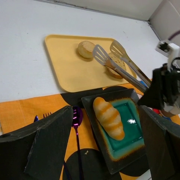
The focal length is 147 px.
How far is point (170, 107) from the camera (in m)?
0.364
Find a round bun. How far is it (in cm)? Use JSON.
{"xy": [86, 49], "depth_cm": 48.0}
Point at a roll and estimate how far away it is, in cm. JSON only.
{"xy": [108, 117], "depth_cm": 38.6}
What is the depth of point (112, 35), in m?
0.658
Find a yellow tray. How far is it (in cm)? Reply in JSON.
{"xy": [65, 67], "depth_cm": 44.9}
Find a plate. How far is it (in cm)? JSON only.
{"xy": [135, 131], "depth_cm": 45.0}
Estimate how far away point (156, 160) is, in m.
0.094
